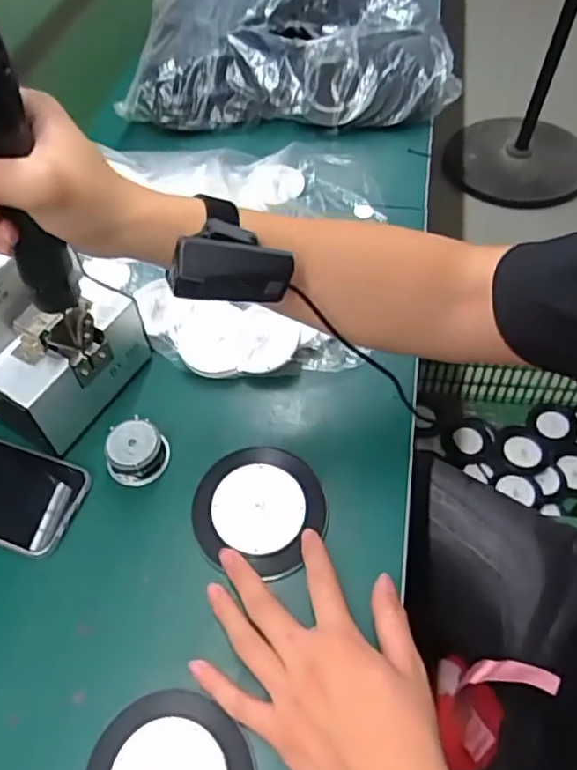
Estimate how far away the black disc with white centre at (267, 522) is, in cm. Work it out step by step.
Edge pixels: (191, 514), (327, 515)
Actual span: about 10.3 cm
Span in the image = sqrt((327 - 191)^2 + (515 - 514)^2) = 136 px
Focal length: about 600 px
Depth = focal length * actual span / span in the image = 600 * 10.3 / 136 = 45.4 cm
